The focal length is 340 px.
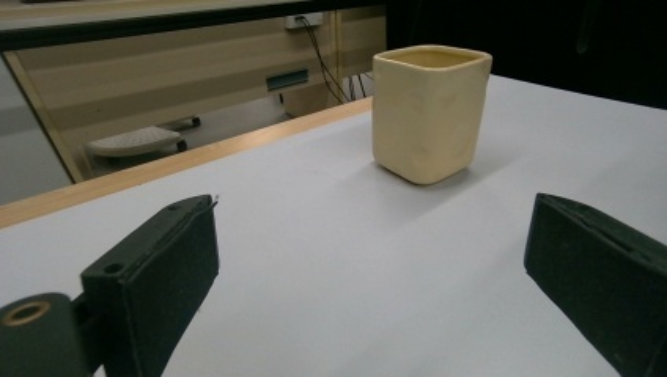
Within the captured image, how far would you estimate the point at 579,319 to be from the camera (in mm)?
77

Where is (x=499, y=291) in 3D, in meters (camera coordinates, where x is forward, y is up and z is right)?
(0.214, -0.066, 0.105)

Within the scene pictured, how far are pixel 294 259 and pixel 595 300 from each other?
0.194 m

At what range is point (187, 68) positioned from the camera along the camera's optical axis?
1.295 meters

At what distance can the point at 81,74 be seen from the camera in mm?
1113

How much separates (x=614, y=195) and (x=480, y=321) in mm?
199

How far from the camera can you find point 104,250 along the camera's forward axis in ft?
0.865

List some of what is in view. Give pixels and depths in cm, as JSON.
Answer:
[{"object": "cup", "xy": [428, 110], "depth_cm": 27.2}]

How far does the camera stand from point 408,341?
0.188m

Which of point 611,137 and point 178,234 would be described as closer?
point 178,234

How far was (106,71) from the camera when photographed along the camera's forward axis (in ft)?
3.775

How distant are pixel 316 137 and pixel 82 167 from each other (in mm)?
1379

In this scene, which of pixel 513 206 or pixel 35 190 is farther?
pixel 35 190

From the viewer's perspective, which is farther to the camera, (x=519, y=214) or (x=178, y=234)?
(x=519, y=214)

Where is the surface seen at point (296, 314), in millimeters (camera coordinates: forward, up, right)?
(206, -77, -22)

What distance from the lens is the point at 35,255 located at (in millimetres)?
262

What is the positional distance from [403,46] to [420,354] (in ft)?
4.594

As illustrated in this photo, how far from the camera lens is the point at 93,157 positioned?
5.772 feet
